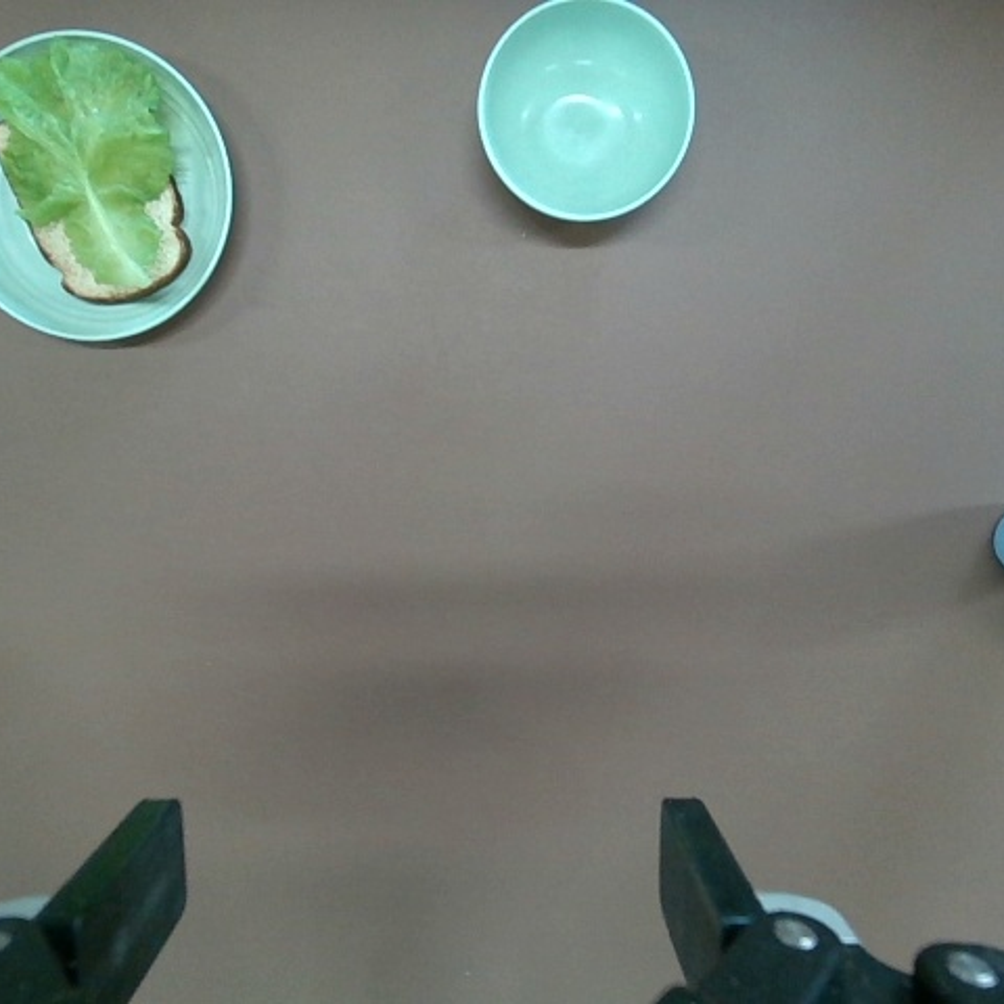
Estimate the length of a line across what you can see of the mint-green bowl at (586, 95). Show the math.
Actual span ≈ 13.7 cm
Edge pixels: (477, 110), (693, 110)
Span in pixels = 693 - 477 = 216 px
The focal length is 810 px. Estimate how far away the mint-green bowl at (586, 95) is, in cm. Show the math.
Depth = focal length * actual span / span in pixels = 810 * 13.7 / 216 = 51.4 cm
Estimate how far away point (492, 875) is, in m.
0.634
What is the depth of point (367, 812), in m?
0.628
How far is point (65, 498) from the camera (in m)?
0.595
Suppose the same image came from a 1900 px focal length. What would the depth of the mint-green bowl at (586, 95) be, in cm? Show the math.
Depth = focal length * actual span / span in pixels = 1900 * 13.7 / 216 = 120.5 cm
